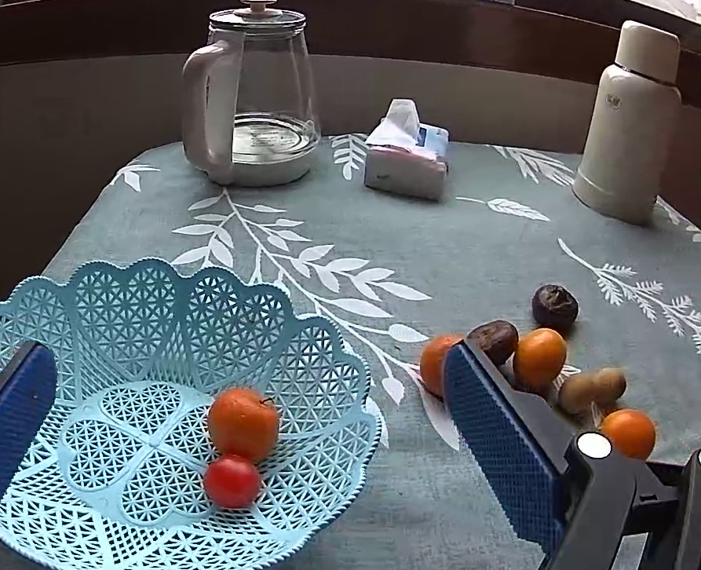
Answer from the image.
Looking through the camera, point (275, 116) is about 0.532 m away.
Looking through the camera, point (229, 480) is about 0.212 m away.
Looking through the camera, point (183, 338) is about 0.297 m away.
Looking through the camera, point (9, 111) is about 0.679 m away.
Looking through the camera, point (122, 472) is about 0.215 m away.
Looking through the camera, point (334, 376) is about 0.267 m away.
